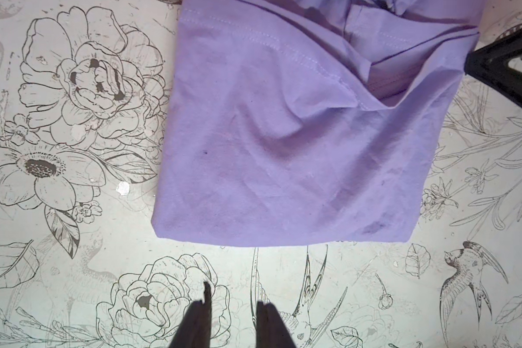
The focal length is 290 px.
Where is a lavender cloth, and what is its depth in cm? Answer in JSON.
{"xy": [316, 83], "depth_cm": 23.4}
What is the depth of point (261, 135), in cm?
24.0
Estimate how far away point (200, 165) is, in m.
0.235
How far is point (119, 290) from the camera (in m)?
0.284
